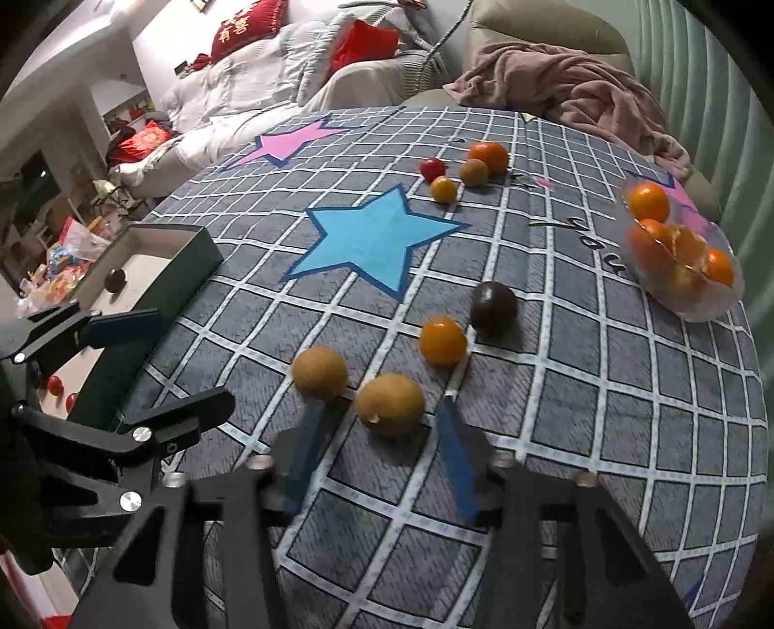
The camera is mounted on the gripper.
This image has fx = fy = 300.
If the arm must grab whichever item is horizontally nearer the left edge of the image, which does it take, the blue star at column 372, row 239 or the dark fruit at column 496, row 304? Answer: The blue star
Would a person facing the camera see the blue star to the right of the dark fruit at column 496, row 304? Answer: Yes
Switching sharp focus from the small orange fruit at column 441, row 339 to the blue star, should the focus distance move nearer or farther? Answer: Farther
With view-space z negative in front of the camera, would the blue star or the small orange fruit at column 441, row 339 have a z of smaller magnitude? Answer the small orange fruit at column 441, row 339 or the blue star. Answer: The small orange fruit
